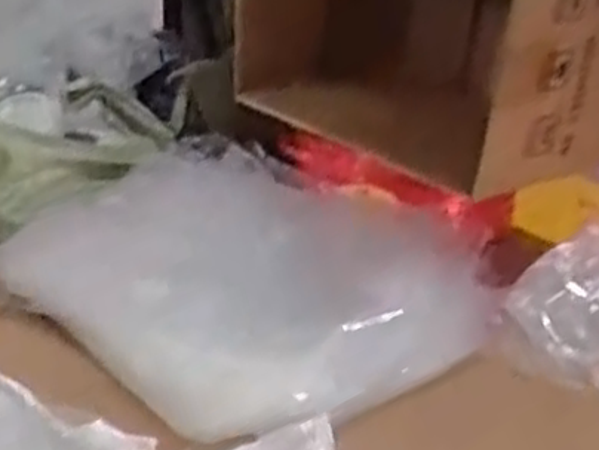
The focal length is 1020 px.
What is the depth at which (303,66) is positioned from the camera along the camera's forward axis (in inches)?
43.26

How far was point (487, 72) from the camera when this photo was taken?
2.986 feet

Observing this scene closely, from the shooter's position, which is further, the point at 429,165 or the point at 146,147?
the point at 146,147

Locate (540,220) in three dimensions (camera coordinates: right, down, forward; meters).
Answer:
(0.285, -0.004, 1.223)

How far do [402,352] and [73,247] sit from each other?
33.4 centimetres

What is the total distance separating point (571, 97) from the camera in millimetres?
932

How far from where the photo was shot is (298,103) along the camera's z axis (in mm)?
1114

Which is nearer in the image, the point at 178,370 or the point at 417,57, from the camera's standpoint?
the point at 178,370

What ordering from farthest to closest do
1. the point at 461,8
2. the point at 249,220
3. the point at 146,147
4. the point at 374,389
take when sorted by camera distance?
the point at 146,147, the point at 249,220, the point at 461,8, the point at 374,389

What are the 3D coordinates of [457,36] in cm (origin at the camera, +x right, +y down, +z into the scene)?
(14.1, -16.7, 93.5)

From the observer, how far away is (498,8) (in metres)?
0.89

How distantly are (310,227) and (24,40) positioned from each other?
159.0cm

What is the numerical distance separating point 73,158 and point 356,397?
507 millimetres

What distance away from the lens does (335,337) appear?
87.7 centimetres

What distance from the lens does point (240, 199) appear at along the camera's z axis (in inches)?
41.90

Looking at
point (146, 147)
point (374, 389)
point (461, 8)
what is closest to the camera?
point (374, 389)

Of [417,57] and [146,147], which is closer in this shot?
[417,57]

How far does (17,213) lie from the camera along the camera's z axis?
1.06m

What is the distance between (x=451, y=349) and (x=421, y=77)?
259mm

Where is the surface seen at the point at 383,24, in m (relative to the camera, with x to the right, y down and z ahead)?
(0.080, -0.192, 1.011)

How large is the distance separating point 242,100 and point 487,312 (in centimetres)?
38.8

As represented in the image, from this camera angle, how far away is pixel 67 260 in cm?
95.1

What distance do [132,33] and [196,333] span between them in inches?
67.05
